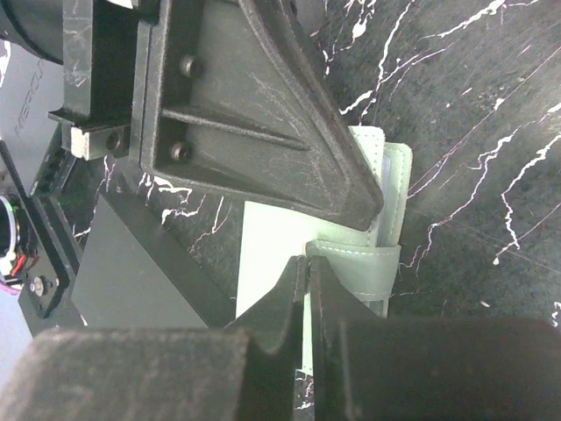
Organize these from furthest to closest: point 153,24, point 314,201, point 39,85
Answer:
1. point 39,85
2. point 314,201
3. point 153,24

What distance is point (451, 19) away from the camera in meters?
0.14

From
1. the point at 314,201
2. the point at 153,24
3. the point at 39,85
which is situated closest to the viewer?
the point at 153,24

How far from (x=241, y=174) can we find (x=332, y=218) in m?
0.04

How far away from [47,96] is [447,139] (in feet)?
0.97

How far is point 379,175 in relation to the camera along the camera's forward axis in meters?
0.14

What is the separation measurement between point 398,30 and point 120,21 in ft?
0.34

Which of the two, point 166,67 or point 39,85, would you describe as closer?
point 166,67

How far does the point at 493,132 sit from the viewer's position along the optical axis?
0.442 ft

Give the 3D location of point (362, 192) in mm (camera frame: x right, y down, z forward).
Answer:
(29, -6, 131)

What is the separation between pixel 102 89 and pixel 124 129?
0.01 meters

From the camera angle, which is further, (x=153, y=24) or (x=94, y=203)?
(x=94, y=203)

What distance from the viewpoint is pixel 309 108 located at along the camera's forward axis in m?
0.12

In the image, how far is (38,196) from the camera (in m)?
0.35

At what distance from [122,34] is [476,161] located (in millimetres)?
130

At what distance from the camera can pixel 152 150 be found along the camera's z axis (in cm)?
13.1

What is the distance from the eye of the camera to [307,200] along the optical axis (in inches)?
5.44

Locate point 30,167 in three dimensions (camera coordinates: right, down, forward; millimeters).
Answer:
(-209, -36, 337)

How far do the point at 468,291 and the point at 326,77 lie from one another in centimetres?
11.4

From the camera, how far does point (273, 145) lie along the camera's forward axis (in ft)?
0.44

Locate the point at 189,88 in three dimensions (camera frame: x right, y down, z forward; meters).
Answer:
(-0.030, -0.041, 0.132)

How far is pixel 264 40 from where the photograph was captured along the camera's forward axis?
11.4 centimetres

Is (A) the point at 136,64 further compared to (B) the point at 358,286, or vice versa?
(B) the point at 358,286
